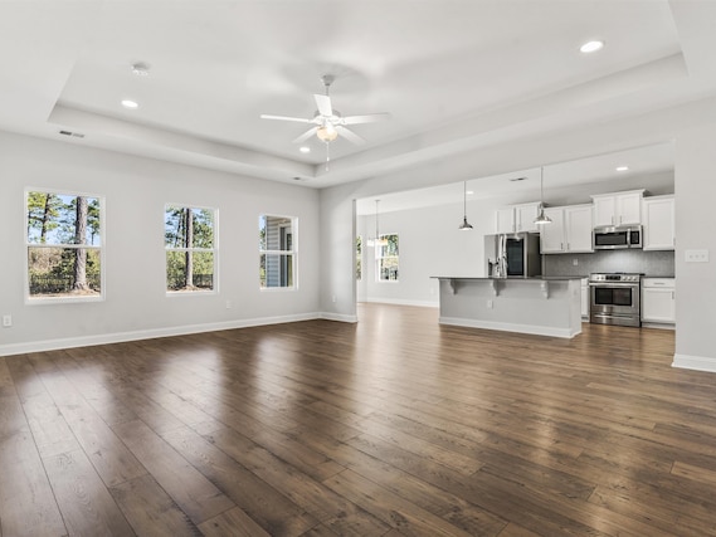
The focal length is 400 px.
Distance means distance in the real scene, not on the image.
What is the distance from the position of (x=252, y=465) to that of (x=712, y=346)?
4431mm

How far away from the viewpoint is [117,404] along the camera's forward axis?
298 centimetres

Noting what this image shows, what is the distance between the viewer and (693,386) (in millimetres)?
3486

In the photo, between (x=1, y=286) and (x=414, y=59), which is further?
(x=1, y=286)

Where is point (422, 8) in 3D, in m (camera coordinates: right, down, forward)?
(0.45, -1.84, 2.85)

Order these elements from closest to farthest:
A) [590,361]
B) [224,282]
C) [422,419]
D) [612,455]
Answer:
[612,455] → [422,419] → [590,361] → [224,282]

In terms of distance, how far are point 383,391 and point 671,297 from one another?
20.1 ft

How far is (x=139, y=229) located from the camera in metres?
5.70

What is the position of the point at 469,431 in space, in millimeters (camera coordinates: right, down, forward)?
(694, 1017, 2512)

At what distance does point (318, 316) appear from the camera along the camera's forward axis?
8.16 metres

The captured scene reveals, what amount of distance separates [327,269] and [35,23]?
5.90 metres

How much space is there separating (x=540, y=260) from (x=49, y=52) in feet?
28.2

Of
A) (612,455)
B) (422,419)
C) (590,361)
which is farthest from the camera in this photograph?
(590,361)

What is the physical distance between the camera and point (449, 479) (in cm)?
195

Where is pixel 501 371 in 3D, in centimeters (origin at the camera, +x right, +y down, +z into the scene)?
(140, 101, 397)

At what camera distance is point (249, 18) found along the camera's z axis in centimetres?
290

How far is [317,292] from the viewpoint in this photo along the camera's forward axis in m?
8.19

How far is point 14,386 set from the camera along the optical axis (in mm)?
3409

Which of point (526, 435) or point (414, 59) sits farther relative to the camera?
point (414, 59)

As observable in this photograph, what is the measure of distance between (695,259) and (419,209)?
24.4ft

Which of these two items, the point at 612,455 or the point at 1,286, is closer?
the point at 612,455

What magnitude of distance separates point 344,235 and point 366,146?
6.93 ft

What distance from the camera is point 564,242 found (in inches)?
320
